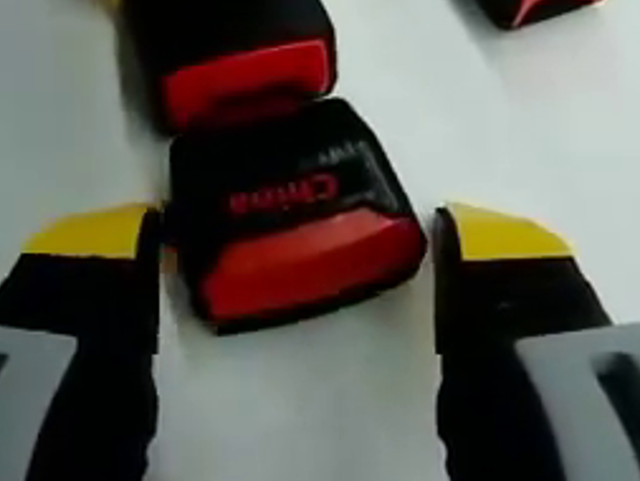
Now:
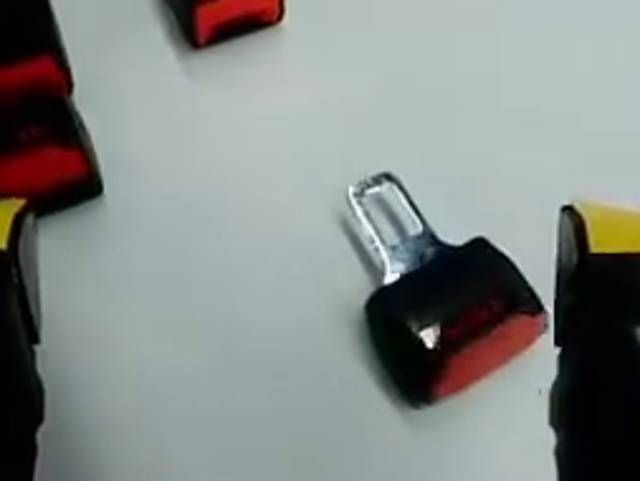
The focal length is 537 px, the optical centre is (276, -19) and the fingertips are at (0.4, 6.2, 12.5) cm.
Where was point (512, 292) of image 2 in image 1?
out of view
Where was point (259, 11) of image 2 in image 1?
out of view
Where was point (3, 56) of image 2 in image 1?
[231, 33]
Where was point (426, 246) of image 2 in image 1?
out of view
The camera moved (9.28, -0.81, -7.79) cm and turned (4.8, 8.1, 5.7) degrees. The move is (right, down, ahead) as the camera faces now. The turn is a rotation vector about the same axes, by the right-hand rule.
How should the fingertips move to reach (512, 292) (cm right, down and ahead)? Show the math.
In image 1: out of view, so can't triangulate
Depth by eye: about 13.3 cm
Right of the camera: about 7.2 cm
Down from the camera: about 9.6 cm
From the fingertips = (right, down, depth) - fingertips = (7.2, 9.6, 13.3) - (0.4, 6.2, 12.5) = (6.8, 3.4, 0.8) cm
Between the fingers? no
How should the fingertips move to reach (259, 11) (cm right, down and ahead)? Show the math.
In image 1: out of view, so can't triangulate
Depth by eye: about 25.8 cm
Right of the camera = (x - centre x) * depth / focal length = (259 - 276) * 25.8 / 537 = -0.8 cm
Down from the camera = (y - centre y) * depth / focal length = (11 - (-19)) * 25.8 / 537 = 1.4 cm
From the fingertips = (right, down, depth) - fingertips = (-0.8, 1.4, 25.8) - (0.4, 6.2, 12.5) = (-1.2, -4.8, 13.3) cm
Between the fingers? no
